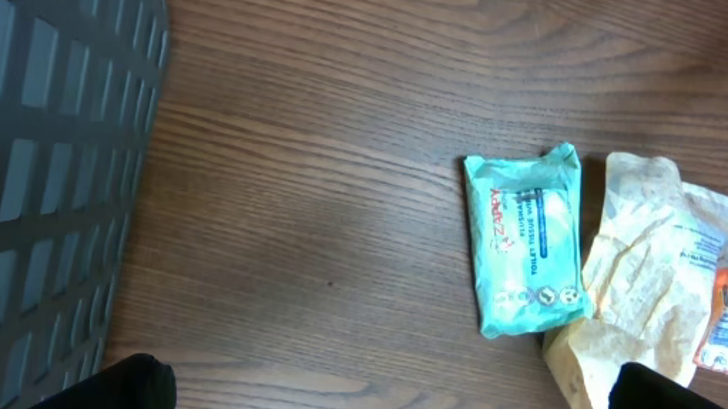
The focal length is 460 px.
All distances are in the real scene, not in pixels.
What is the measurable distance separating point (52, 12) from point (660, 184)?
328 mm

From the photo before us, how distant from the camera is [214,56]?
12.21 inches

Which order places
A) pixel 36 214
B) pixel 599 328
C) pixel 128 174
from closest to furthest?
pixel 36 214, pixel 128 174, pixel 599 328

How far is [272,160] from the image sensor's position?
12.44 inches

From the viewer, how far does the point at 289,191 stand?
0.318m

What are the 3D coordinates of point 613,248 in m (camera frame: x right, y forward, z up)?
(0.166, 0.298, -0.029)

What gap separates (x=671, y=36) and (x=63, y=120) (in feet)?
1.247

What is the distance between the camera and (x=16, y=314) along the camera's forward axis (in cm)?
17.8

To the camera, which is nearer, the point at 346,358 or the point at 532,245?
the point at 532,245

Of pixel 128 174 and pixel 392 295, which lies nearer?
pixel 128 174

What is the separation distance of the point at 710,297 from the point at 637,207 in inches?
3.05

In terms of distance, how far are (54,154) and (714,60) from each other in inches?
16.37

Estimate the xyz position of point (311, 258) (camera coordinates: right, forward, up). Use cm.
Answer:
(-3.6, 32.1, -3.8)

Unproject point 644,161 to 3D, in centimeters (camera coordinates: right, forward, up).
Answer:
(18.8, 30.0, 2.9)

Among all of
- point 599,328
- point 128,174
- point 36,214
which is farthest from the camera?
point 599,328

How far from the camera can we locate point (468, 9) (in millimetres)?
318

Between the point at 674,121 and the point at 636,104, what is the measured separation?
1.33 inches

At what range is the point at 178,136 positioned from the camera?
0.312 m

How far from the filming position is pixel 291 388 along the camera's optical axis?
1.069 ft

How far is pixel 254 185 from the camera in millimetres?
316

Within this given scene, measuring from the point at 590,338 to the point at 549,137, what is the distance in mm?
143

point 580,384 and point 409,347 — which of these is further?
point 409,347

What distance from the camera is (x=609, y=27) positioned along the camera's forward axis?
324 mm
